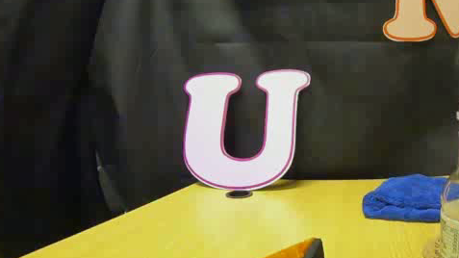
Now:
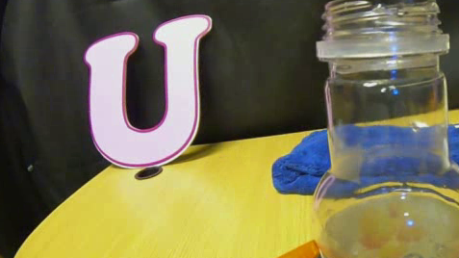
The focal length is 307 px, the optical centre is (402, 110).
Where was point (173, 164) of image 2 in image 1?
[263, 190]
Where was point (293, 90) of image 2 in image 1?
[375, 143]
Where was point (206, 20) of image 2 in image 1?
[306, 76]
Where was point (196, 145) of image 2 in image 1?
[284, 179]
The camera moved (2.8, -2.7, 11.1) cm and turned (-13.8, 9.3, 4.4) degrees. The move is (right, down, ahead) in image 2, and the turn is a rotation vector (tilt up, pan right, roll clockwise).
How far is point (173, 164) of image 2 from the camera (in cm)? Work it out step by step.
Same point in image 1: (263, 190)
Lens distortion: too large to triangulate
Depth ~ 40.3 cm
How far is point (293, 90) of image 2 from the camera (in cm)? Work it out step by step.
Same point in image 1: (375, 143)
Lens distortion: too large to triangulate
Depth ~ 50.7 cm
